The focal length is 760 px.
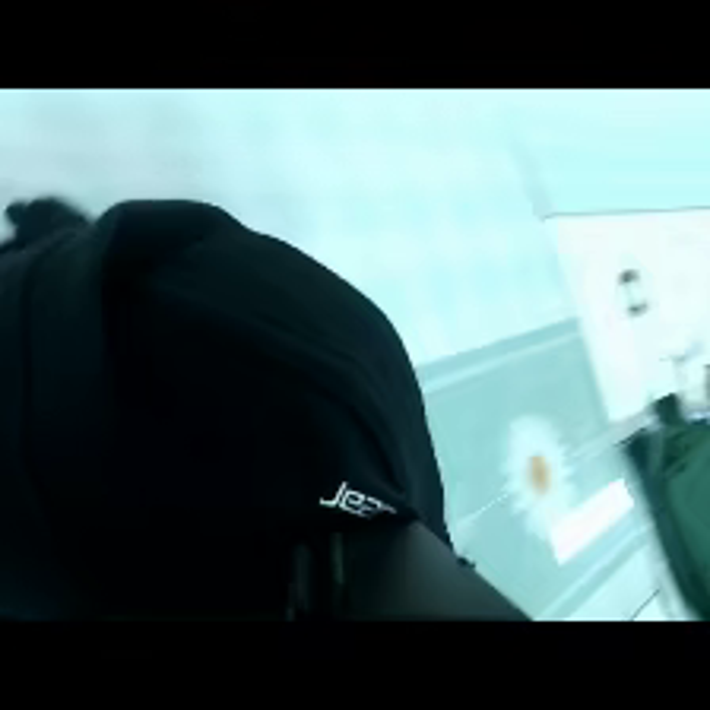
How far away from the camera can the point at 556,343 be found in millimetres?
796

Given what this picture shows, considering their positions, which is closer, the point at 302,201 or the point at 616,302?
the point at 302,201

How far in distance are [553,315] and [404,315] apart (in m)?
0.251

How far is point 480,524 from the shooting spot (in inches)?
25.18

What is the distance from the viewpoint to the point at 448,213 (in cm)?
70.1

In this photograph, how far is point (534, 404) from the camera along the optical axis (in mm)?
741

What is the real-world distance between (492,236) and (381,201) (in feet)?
0.542

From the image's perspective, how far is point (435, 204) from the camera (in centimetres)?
68.8

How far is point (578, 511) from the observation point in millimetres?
761

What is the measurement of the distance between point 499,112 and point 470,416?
0.350 metres

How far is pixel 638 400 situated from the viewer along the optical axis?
912 millimetres

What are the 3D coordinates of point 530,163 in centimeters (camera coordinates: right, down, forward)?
(21.9, -22.4, 83.4)

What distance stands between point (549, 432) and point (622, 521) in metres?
0.160

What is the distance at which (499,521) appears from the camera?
660mm

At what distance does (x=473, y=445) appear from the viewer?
655mm

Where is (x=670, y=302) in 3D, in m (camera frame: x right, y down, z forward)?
(0.463, -0.088, 1.038)

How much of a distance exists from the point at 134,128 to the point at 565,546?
540 mm

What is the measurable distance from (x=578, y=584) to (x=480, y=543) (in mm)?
164

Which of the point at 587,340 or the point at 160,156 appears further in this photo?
the point at 587,340

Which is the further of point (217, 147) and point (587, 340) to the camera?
point (587, 340)

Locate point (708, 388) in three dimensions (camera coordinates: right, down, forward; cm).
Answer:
(53.3, 3.0, 107.5)
